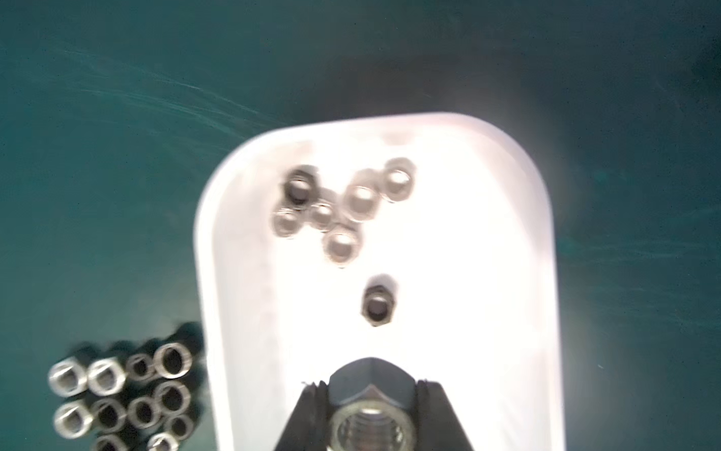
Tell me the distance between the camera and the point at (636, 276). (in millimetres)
217 millimetres
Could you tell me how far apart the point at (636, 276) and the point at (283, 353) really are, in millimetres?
229 millimetres
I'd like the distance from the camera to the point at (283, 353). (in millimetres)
223 millimetres
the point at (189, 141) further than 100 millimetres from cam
yes
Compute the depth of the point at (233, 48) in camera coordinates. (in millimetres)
214 millimetres
